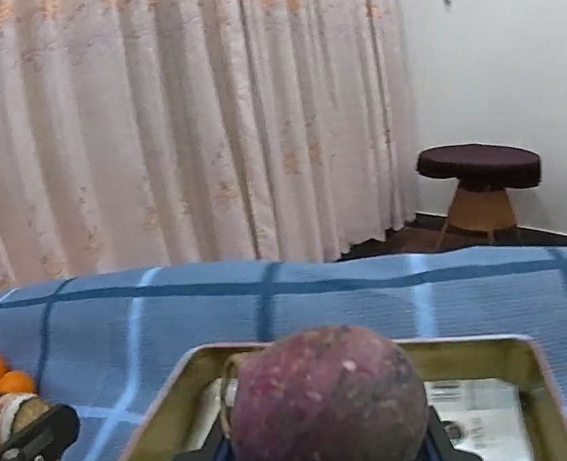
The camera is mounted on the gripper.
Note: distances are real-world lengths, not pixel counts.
Q: Could you work out the distance between the spot at [488, 120] and the spot at [541, 299]?
A: About 2.287 m.
Q: Please tell me the depth of the spot at [363, 173] as seen from the camera.
A: About 2.120 m.
Q: How far away does the spot at [234, 180] sit from the point where this was shot?
A: About 1.414 m.
